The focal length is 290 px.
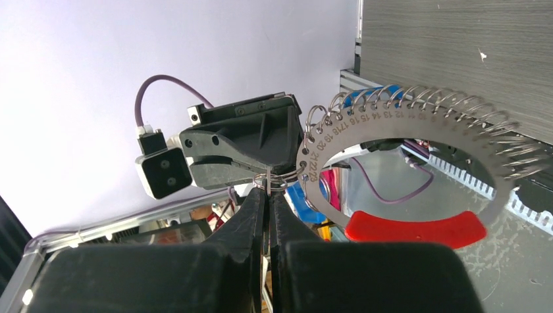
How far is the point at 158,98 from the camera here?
0.702 m

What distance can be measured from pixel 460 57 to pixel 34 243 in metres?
1.030

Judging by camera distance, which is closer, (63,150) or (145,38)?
(145,38)

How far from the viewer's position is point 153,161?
0.258m

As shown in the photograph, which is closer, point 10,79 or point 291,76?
point 10,79

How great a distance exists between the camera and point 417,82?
581mm

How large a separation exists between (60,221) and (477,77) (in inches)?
39.26

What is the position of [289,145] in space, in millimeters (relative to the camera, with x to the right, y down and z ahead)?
(8, -7, 190)

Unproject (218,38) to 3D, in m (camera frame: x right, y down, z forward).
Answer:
(-0.140, -0.284, 0.685)

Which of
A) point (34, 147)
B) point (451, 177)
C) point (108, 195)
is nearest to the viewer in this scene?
point (451, 177)

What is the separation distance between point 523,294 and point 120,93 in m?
0.890

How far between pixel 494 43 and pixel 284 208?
49.0cm

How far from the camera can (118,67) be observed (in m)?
0.640

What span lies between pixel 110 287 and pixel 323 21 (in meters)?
0.825

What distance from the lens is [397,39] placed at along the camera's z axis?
0.602 m

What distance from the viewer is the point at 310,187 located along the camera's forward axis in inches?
6.99

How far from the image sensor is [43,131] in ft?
2.110

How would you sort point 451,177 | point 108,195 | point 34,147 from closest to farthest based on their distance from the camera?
point 451,177 → point 34,147 → point 108,195

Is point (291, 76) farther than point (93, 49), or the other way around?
point (291, 76)

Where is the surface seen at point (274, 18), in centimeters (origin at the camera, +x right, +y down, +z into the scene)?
(-0.6, -34.4, 70.8)

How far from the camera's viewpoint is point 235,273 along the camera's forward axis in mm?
44

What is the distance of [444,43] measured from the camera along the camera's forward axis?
19.82 inches

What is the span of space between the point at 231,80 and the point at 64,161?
1.503ft
